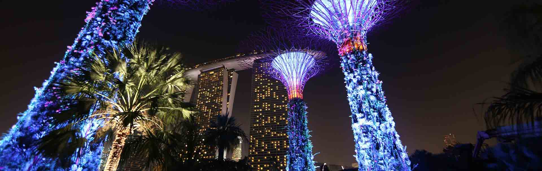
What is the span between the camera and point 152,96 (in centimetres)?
690

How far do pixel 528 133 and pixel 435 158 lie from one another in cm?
1009

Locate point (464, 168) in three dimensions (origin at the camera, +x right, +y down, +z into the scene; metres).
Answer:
(4.58, 1.98, 5.84)

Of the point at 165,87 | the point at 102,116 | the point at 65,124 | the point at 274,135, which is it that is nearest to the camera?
the point at 65,124

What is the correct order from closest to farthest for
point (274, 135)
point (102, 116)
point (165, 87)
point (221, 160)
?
point (102, 116) → point (165, 87) → point (221, 160) → point (274, 135)

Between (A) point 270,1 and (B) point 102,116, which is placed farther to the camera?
(A) point 270,1

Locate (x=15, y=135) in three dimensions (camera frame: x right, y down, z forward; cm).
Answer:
(-453, 90, 438)

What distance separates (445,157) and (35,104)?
1284 centimetres

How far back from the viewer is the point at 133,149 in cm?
561

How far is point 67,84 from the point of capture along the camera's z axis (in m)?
5.18

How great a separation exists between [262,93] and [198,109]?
176ft

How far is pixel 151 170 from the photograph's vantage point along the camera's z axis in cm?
663

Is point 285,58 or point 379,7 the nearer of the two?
point 379,7

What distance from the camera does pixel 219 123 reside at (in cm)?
1703

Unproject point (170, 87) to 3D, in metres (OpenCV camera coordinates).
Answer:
(-3.17, 0.07, 7.74)

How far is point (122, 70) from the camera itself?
6.40 m

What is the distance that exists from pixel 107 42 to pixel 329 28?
7.33 meters

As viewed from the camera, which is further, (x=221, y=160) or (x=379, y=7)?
(x=221, y=160)

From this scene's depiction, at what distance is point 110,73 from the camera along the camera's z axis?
6.18 meters

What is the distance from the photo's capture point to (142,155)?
228 inches

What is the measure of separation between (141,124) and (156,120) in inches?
27.1

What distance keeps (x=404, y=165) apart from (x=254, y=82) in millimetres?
57407

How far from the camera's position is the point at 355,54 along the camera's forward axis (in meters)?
8.09
